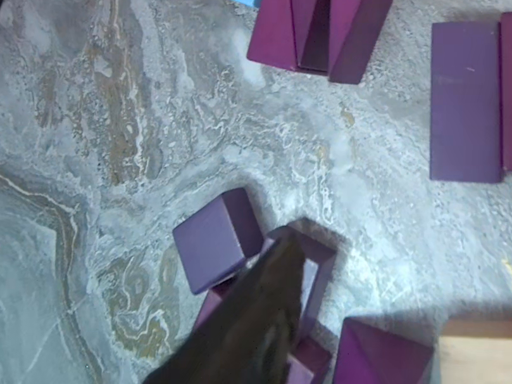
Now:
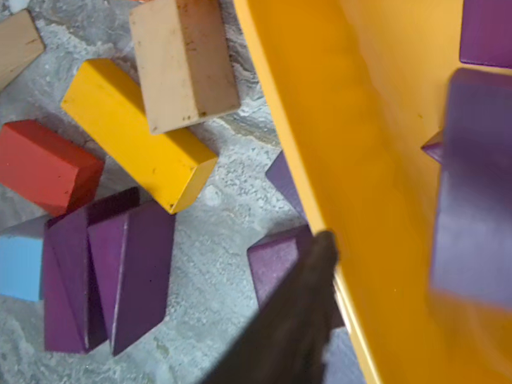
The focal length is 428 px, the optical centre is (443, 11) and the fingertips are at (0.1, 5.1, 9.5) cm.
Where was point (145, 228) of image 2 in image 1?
out of view
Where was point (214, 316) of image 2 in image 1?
[421, 94]
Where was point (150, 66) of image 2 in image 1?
out of view
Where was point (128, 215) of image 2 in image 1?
out of view
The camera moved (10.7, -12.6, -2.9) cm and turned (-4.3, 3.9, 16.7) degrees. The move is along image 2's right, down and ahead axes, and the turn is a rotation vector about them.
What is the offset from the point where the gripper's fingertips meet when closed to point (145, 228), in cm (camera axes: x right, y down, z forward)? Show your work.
Same point in image 1: out of view, so can't triangulate
Depth ≈ 21.5 cm
Right of the camera ≈ -15.0 cm
Down from the camera ≈ 10.2 cm
Offset = (right, down, depth) - fingertips = (-15.0, 10.2, 21.5) - (0.1, 5.1, 9.5) = (-15.1, 5.1, 12.0) cm
Is that point where the fingertips would close? no
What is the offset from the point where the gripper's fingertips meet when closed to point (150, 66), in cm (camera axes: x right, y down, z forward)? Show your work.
Same point in image 1: out of view, so can't triangulate
Depth ≈ 20.7 cm
Right of the camera ≈ -14.2 cm
Down from the camera ≈ 2.5 cm
Offset = (right, down, depth) - fingertips = (-14.2, 2.5, 20.7) - (0.1, 5.1, 9.5) = (-14.3, -2.6, 11.2) cm
Is that point where the fingertips would close? no
